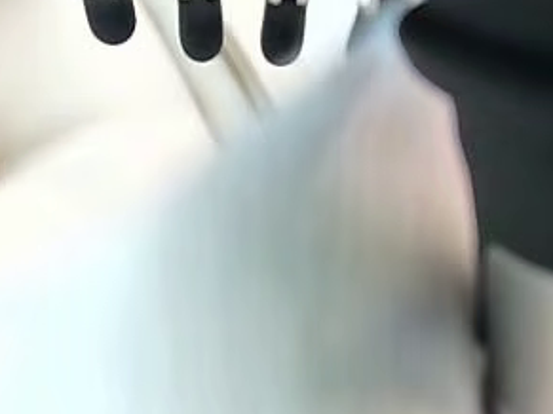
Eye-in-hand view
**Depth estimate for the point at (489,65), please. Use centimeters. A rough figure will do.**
6 cm.

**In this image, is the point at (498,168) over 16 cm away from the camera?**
No.

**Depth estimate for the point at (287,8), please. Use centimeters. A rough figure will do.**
19 cm.

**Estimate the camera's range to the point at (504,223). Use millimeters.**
89 mm.

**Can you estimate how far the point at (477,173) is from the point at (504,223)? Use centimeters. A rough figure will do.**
1 cm.

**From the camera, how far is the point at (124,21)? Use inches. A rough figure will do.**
6 in.

